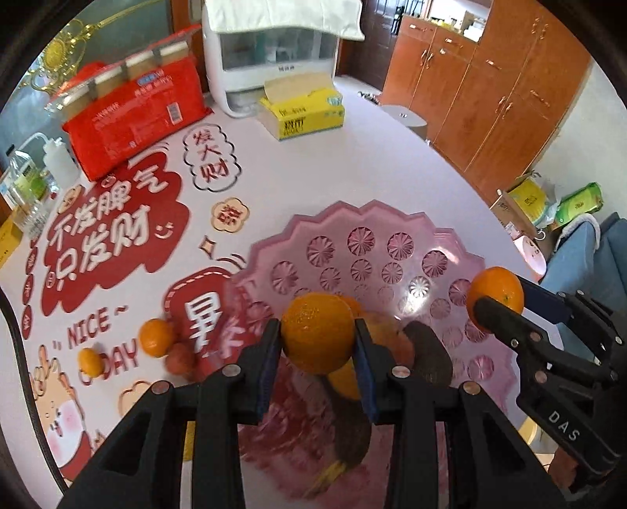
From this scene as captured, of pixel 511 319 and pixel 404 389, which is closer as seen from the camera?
pixel 404 389

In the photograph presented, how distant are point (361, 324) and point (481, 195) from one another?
1.803 metres

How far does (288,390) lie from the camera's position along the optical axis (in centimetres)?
18.3

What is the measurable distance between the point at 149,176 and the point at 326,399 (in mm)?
409

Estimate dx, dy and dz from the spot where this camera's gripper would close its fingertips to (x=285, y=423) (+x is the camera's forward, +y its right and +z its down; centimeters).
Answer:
(2.9, -2.1, 8.9)

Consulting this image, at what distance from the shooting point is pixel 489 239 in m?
0.312

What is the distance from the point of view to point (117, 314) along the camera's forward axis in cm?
21.3

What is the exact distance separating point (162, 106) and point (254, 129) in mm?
191

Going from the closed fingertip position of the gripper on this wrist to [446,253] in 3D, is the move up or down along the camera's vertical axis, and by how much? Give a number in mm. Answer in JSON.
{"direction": "up", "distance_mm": 47}

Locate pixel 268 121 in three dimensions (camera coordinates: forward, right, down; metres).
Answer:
(0.360, -0.076, -0.252)

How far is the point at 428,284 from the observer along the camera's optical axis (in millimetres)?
232

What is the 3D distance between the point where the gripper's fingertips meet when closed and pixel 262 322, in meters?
0.073

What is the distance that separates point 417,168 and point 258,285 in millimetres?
342

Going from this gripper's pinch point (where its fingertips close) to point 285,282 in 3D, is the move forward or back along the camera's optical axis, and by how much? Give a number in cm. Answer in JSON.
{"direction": "forward", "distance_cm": 7.8}

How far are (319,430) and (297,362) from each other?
115 mm

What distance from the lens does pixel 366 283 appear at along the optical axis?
241mm

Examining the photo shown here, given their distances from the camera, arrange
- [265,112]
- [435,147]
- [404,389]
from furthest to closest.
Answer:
[435,147], [265,112], [404,389]

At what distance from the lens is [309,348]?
0.326 feet

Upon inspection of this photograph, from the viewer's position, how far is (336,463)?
5.00 inches

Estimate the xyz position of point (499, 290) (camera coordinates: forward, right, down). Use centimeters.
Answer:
(11.1, 11.2, 1.5)

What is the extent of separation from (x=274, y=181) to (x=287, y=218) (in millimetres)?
69

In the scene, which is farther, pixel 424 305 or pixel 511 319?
pixel 424 305

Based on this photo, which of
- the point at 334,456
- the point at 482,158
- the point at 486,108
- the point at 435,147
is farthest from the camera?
the point at 435,147

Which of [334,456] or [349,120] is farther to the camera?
[349,120]

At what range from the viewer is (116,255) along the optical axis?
0.808 ft

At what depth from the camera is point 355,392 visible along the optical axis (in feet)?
0.481

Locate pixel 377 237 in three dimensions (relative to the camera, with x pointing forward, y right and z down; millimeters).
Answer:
(232, 65, -28)
